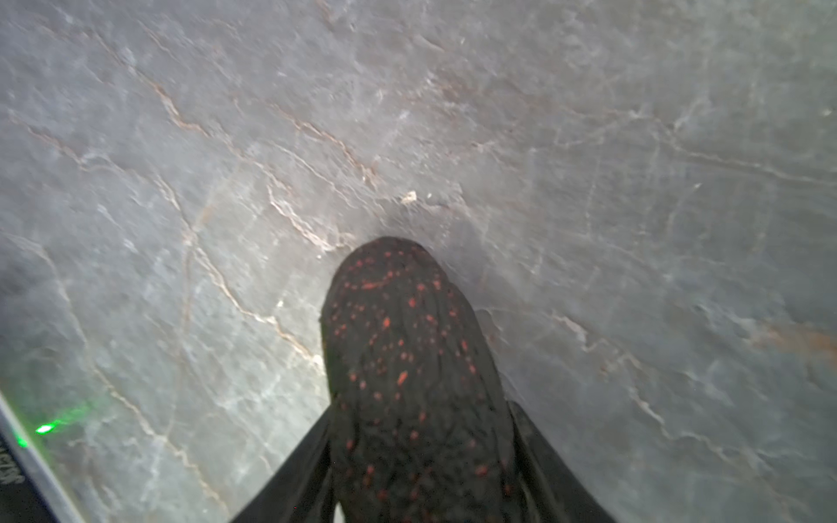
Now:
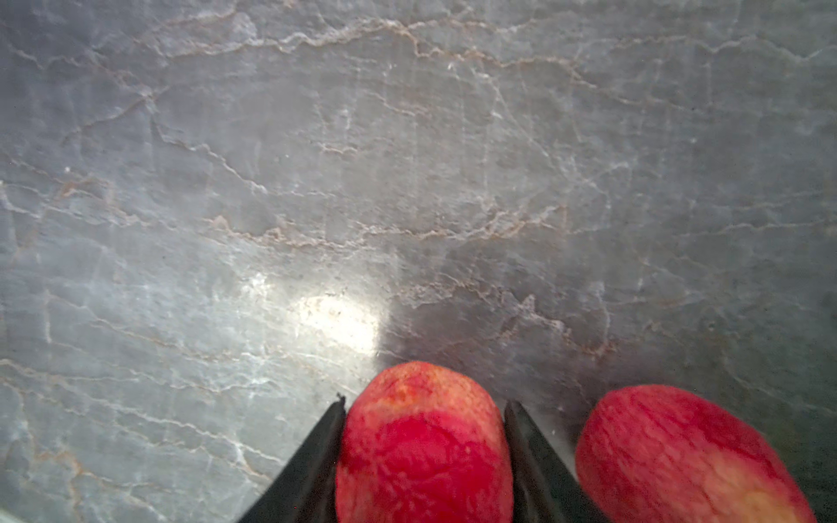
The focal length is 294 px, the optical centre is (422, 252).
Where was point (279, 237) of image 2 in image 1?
out of view
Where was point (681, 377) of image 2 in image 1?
out of view
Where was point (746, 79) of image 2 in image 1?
out of view
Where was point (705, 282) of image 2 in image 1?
out of view
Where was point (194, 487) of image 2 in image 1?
out of view
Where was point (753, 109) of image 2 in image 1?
out of view
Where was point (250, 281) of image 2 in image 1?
out of view
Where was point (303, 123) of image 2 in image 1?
out of view
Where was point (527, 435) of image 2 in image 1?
on the gripper
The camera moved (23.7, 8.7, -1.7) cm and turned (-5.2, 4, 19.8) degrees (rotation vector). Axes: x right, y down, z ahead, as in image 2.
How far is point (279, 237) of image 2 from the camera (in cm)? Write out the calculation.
Same point in image 1: out of view, so can't triangulate
Estimated depth ≈ 11.7 cm
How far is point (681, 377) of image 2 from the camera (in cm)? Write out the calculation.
Same point in image 1: out of view, so can't triangulate
Estimated depth ≈ 10.9 cm
